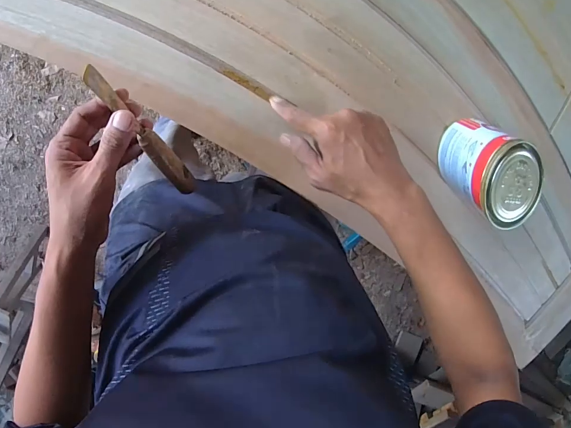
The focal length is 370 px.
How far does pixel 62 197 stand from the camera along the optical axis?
0.853 feet

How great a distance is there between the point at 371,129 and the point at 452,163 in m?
0.14

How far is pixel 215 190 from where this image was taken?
0.46 m

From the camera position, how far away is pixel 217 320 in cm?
27.5

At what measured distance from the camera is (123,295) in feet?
1.07

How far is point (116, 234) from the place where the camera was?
41.3 cm

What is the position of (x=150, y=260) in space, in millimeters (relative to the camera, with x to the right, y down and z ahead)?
(-133, 45, 340)

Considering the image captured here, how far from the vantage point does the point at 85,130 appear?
290 millimetres

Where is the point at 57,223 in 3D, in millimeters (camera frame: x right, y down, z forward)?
(-190, 4, 264)

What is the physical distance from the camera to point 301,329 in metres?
0.27

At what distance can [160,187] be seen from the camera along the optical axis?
1.433 ft

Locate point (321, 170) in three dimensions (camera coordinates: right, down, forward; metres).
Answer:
(0.038, -0.045, 0.376)

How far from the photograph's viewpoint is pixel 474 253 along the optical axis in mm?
545
